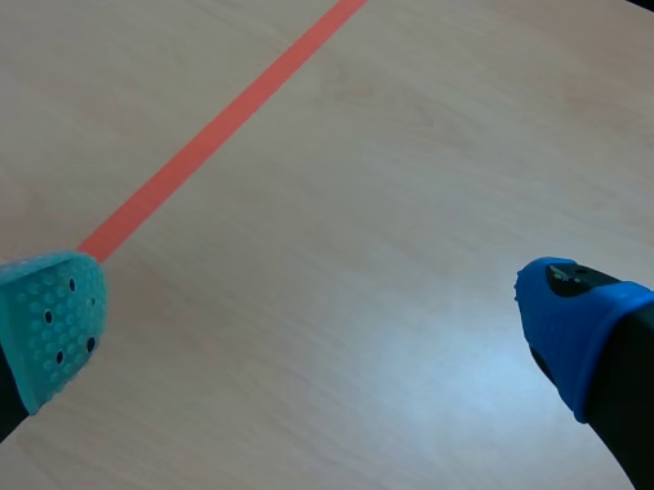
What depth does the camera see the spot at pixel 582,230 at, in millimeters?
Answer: 366 millimeters
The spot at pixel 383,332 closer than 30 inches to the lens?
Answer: yes
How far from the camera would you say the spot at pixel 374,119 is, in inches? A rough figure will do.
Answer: 16 inches
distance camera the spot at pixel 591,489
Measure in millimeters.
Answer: 271 millimeters
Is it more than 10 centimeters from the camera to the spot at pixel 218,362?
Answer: yes
